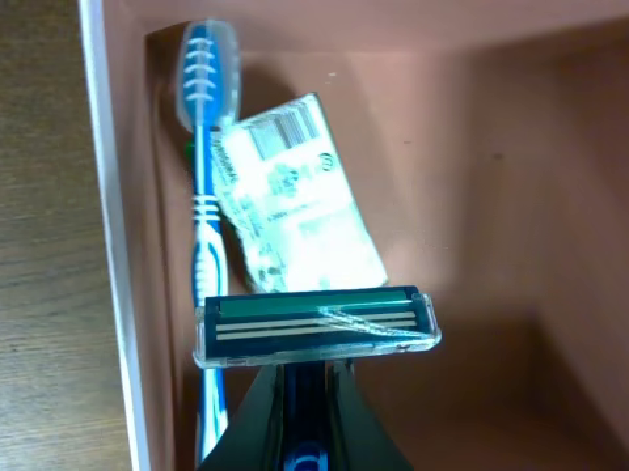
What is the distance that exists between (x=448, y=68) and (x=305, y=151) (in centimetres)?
8.8

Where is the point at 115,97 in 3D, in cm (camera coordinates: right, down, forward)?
(-4.9, -3.4, 10.4)

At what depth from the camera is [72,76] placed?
0.174m

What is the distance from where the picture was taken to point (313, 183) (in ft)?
0.556

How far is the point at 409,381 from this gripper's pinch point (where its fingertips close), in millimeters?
151

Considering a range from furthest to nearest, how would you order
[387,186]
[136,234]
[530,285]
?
[530,285], [387,186], [136,234]

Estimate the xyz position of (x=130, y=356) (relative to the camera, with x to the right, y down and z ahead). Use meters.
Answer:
(-0.048, 0.032, 0.111)

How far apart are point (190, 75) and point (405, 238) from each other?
0.414 ft

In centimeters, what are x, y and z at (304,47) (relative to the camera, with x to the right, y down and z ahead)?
(-0.4, -8.0, 18.0)

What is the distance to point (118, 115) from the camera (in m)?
0.107

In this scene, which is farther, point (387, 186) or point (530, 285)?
point (530, 285)

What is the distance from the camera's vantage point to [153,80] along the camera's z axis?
0.547 feet

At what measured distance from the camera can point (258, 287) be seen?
17.7 cm

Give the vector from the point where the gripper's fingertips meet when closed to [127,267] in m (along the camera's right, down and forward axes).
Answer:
(-0.045, -0.026, 0.011)

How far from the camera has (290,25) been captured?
149 millimetres

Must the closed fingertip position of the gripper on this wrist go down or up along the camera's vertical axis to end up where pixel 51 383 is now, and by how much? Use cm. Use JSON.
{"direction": "down", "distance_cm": 3.5}

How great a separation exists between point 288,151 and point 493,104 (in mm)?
112

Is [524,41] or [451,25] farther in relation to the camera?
[524,41]

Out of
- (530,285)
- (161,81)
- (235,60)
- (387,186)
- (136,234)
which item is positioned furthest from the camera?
(530,285)

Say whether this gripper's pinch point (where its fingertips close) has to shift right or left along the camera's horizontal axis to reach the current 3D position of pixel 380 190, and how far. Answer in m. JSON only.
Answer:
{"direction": "right", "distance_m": 0.034}

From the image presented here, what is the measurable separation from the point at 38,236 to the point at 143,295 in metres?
0.092

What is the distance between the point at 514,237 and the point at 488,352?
6.5 cm

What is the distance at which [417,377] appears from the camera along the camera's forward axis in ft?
0.753

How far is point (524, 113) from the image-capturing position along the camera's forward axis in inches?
8.38

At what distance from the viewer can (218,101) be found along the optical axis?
0.142 m

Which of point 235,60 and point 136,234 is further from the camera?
point 235,60
